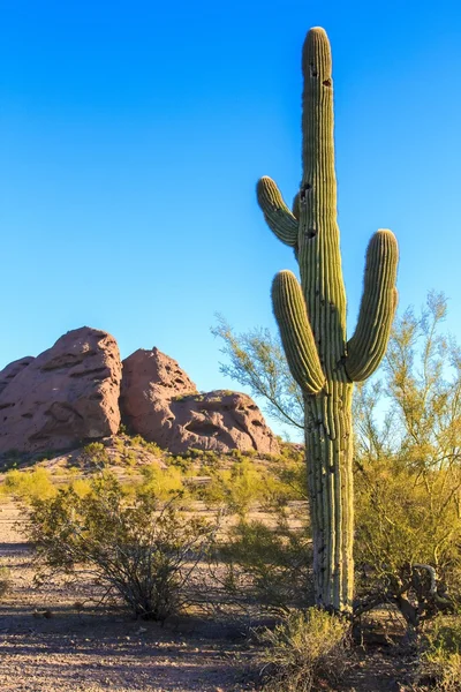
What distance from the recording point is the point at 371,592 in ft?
22.5

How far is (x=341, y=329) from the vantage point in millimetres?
6867

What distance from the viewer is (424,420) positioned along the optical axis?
7730 millimetres

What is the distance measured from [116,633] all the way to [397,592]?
2.92 metres

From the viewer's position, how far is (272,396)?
8.58 meters

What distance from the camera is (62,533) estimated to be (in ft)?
26.0

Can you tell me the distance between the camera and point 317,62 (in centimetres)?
777

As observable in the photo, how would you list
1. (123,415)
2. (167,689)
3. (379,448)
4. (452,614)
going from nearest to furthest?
(167,689)
(452,614)
(379,448)
(123,415)

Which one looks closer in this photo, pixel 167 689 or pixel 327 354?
pixel 167 689

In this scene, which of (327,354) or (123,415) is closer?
(327,354)

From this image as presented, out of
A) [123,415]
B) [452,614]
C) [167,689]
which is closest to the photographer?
[167,689]

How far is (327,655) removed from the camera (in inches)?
217

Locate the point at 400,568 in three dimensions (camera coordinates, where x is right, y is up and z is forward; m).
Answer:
(1.67, -2.18, 6.74)

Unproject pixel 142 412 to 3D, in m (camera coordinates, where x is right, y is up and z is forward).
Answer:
(-4.89, -3.68, 38.09)

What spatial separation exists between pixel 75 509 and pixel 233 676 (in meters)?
3.33

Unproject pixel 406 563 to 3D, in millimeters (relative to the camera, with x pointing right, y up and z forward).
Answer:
(1721, -2128, 6723)

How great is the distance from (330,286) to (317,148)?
1.64m

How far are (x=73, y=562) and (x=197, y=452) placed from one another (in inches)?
1121

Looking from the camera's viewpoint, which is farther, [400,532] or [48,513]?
[48,513]

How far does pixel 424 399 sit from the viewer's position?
7898mm

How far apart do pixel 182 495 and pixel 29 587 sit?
2828mm

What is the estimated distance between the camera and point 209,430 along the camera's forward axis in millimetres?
38344

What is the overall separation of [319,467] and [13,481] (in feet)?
73.6
